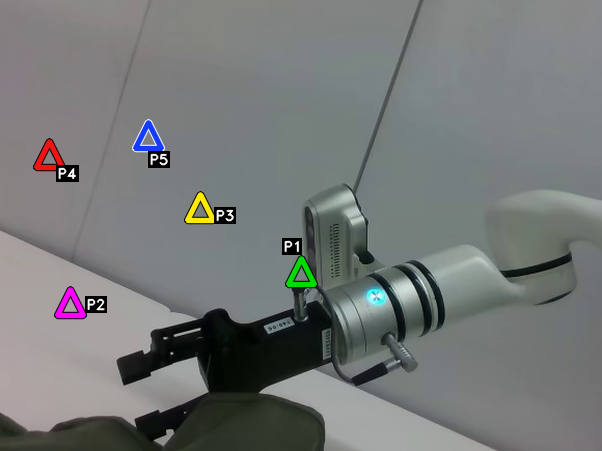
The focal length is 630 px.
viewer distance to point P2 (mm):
773
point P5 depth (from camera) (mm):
932
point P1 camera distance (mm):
861
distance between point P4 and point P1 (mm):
443
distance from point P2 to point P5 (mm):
284
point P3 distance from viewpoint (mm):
909
